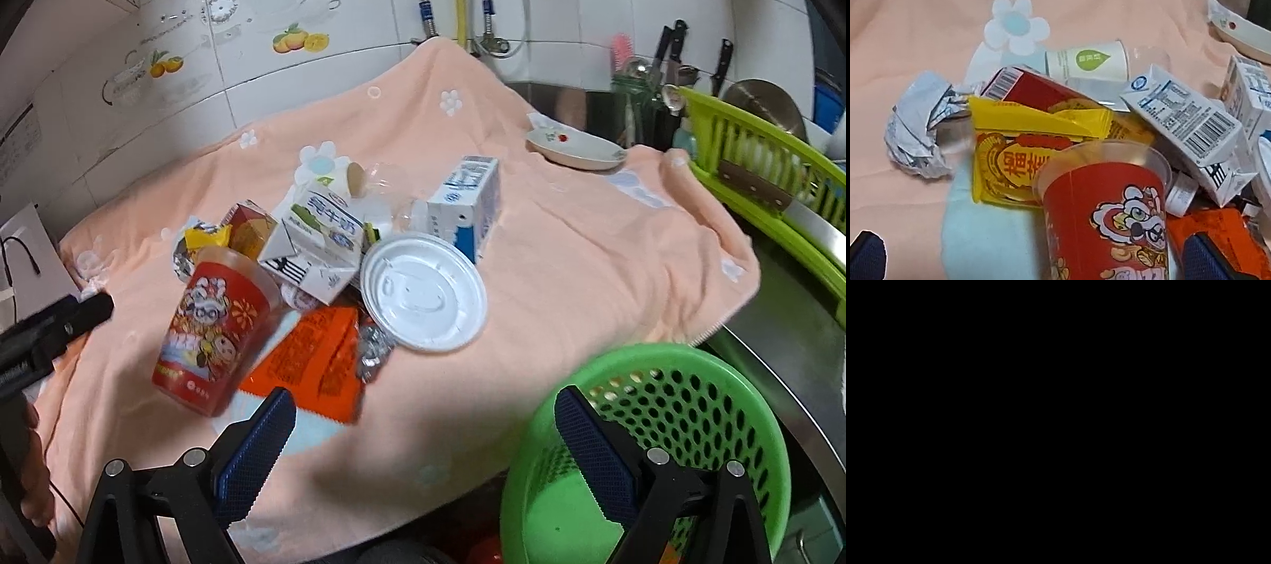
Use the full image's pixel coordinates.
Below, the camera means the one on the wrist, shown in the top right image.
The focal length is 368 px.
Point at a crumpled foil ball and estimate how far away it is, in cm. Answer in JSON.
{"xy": [921, 129], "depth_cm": 25.0}
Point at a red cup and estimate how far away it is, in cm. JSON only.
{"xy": [1106, 254], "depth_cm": 17.2}
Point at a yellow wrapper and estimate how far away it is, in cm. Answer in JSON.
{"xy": [1025, 147], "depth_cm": 24.1}
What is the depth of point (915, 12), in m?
0.42
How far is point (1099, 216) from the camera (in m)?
0.18
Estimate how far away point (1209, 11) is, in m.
0.63
